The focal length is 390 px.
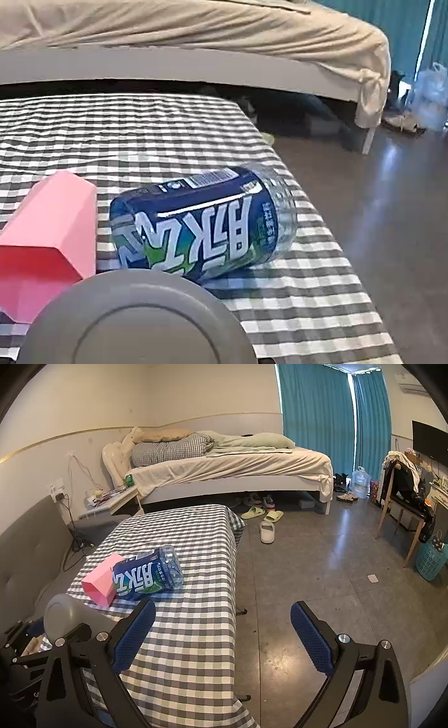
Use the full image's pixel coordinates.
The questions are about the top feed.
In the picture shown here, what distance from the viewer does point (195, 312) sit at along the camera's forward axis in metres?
0.099

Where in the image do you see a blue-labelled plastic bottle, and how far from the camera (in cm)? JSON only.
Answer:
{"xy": [206, 225], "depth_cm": 22.1}

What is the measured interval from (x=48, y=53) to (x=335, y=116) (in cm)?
140.9

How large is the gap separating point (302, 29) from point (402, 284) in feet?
3.274

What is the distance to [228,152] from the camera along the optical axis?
0.433 metres

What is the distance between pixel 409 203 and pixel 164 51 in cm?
114.5

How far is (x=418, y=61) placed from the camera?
130.03 inches

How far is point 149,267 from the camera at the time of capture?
0.658 ft

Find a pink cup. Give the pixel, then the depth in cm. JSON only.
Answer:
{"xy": [47, 251], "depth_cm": 17.9}

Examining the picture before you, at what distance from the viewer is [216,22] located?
4.622 ft

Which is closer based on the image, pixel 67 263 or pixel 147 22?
pixel 67 263

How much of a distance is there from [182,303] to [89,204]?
6.34 inches

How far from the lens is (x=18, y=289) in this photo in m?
0.186

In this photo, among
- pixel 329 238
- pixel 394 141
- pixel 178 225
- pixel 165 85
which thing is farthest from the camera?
pixel 394 141

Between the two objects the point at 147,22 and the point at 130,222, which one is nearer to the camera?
the point at 130,222

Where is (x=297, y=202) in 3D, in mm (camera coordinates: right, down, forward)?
(69, 17, 365)

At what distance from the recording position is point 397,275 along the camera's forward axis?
1.120 meters

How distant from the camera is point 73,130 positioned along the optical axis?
0.432 meters

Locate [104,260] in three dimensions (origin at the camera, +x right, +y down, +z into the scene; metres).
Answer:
(-0.080, 0.052, 0.252)
